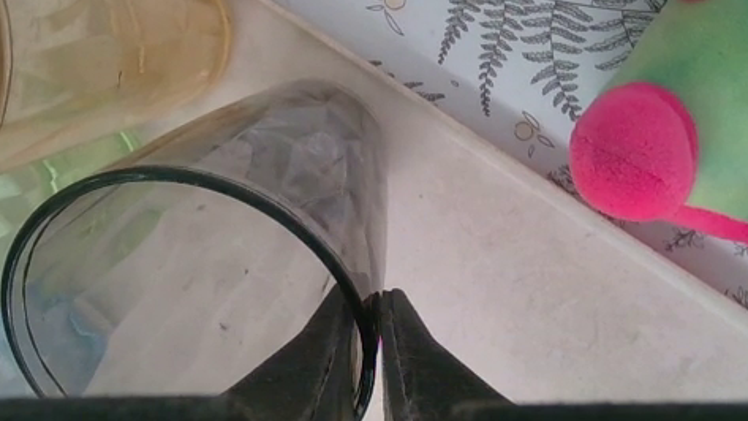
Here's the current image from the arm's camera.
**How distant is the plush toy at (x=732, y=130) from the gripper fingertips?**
4.6 inches

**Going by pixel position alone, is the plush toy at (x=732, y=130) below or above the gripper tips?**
above

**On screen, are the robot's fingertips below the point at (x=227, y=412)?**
nope

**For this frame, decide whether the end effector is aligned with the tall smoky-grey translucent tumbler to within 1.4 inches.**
nope

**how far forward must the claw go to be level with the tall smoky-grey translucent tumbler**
1.1 inches

